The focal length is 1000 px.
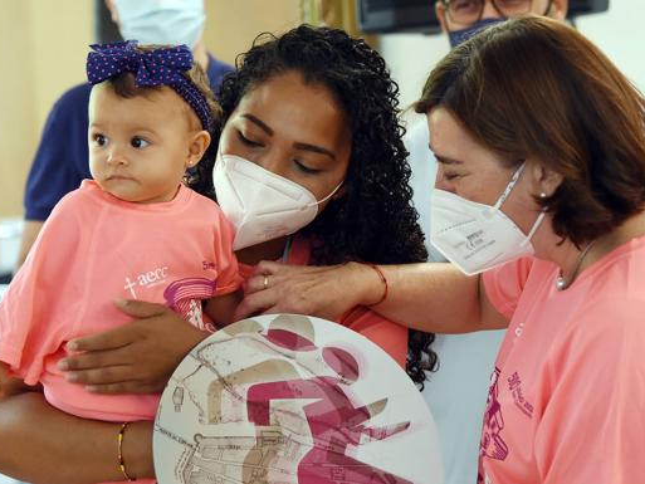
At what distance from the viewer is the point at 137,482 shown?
139 cm

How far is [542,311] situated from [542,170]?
0.68 ft

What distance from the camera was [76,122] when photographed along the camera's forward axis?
2473mm

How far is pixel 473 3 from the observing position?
2478 mm

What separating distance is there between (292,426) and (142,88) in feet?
1.71

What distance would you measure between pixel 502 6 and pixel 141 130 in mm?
1254

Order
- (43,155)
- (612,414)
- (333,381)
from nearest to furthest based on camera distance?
(612,414) < (333,381) < (43,155)

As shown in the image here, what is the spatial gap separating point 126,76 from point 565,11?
4.86ft

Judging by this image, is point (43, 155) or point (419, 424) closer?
point (419, 424)

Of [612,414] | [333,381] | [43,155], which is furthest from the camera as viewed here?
[43,155]

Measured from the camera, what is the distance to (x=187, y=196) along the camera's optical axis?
1497 mm

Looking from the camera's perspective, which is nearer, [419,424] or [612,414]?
[612,414]

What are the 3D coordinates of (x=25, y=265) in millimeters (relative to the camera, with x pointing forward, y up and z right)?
(1381, -33, -413)

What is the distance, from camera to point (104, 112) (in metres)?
1.41

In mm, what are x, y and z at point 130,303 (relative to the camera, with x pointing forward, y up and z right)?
(1369, -85, -265)

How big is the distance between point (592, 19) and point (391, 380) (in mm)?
1961

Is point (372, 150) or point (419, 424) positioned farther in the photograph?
point (372, 150)

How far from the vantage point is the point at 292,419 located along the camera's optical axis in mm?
1318

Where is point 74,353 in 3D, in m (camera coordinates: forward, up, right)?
(1.37, -0.15, -0.34)

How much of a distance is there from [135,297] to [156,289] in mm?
32

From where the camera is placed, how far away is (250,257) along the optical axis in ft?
5.45

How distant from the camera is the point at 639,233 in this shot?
123cm

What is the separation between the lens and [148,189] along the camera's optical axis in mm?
1424
